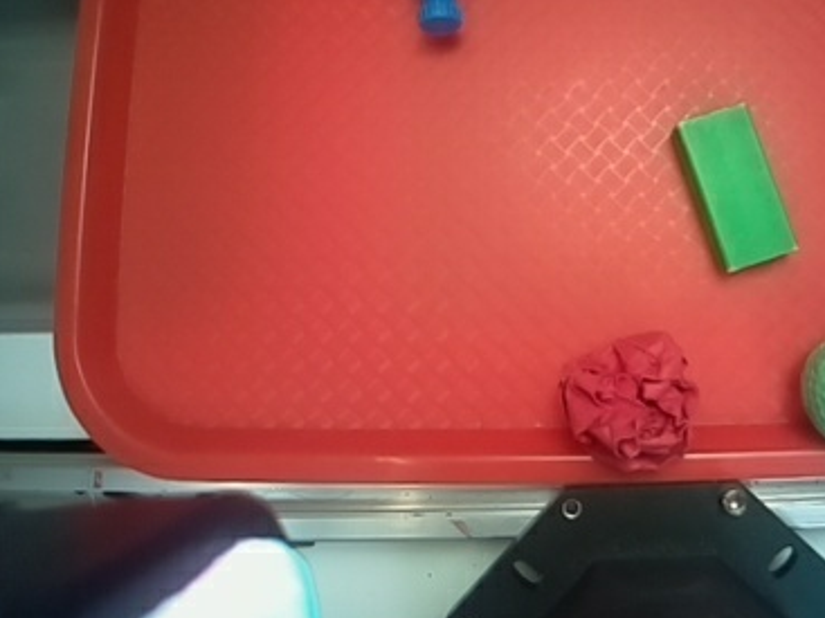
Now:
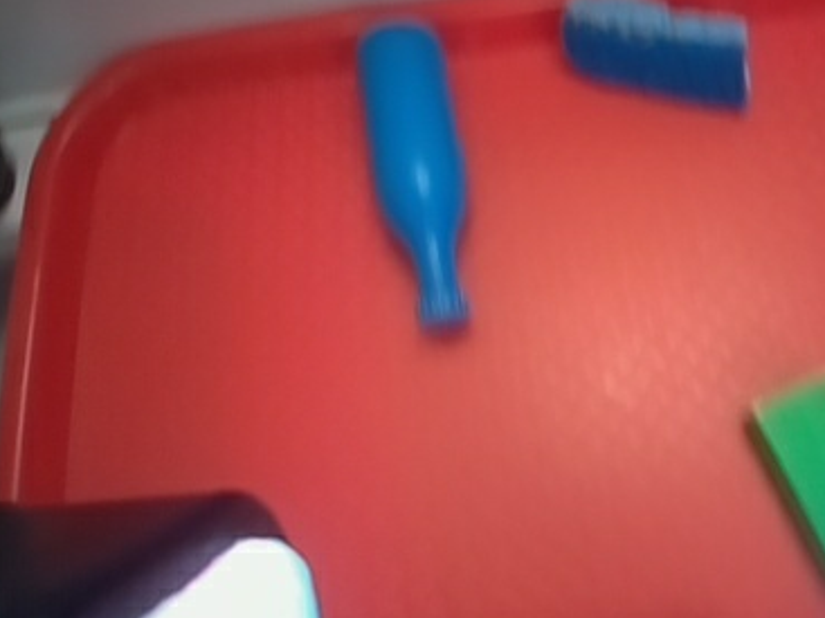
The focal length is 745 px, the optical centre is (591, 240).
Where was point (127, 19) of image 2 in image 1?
out of view
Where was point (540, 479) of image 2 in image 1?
[505, 161]
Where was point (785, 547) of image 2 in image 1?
[689, 235]
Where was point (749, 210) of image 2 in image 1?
out of view
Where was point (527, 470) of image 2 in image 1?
[495, 154]
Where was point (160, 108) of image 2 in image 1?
out of view
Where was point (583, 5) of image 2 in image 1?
out of view
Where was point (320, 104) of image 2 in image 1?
out of view
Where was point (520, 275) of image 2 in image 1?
[507, 1]
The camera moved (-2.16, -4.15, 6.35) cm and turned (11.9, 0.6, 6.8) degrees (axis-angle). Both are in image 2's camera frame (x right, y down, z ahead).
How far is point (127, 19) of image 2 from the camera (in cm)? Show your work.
Match in image 1: out of view, so can't triangulate
Estimated depth: about 28.2 cm
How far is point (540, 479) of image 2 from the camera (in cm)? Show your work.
Match in image 1: (505, 161)
Lens distortion: small
Corrected for the turn = (505, 161) rotated by (-11.9, -0.6, -6.8) degrees = (497, 327)
Parallax in y = 327 - 479 = -152 px
Pixels from centre = 327 - 240 = 87 px
Depth = (focal length * move down - pixels from centre * move ahead) / parallax = (745 * (-4.15) - 87 * 6.35) / (-152) = (-3091.75 - 552.45) / (-152) = -3644.2 / (-152) = 24.0 cm
